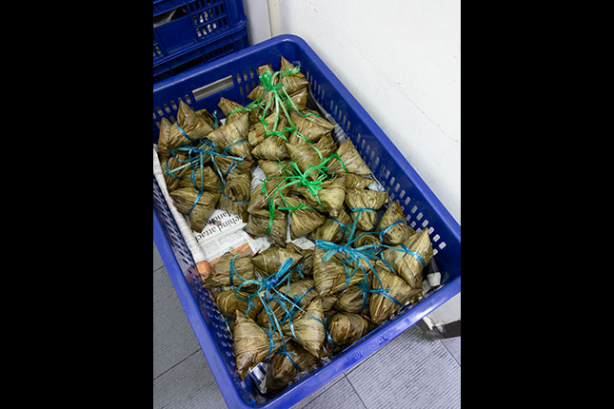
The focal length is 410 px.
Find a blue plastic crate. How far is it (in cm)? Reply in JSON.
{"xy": [202, 53], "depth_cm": 110.5}
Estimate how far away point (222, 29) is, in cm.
110.0
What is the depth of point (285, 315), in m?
0.874
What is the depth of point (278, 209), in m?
0.987
